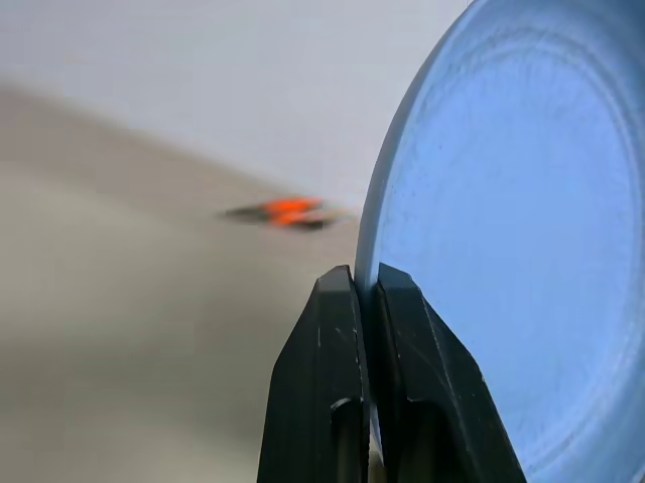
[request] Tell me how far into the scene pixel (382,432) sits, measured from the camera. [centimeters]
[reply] ~7.2 cm.
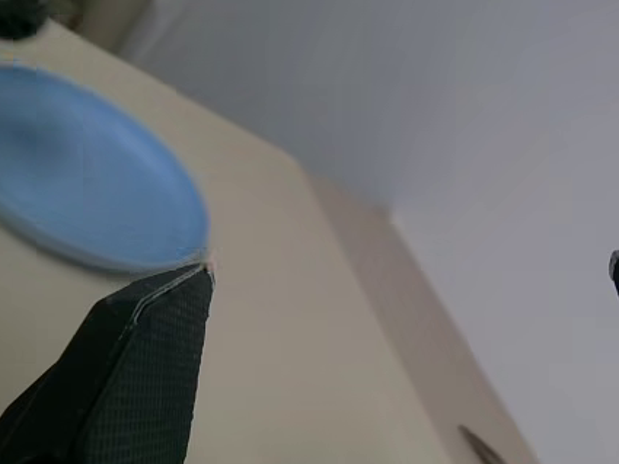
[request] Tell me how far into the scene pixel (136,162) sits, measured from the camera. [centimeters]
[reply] ~48.6 cm.
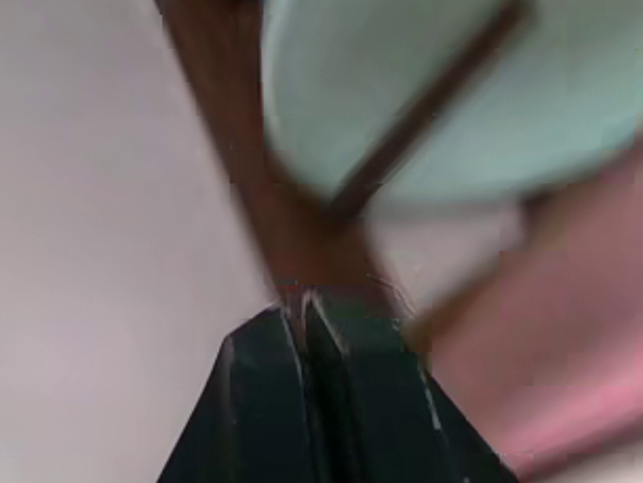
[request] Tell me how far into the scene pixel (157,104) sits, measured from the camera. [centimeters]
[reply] ~23.5 cm.
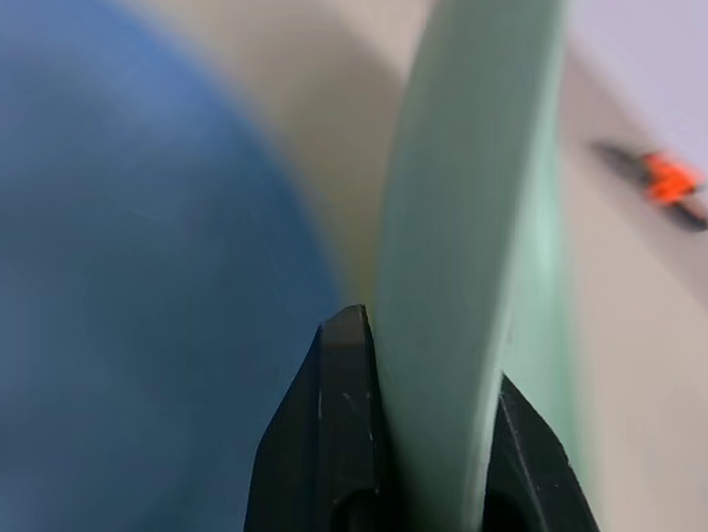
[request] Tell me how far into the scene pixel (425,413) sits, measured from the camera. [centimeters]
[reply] ~6.4 cm.
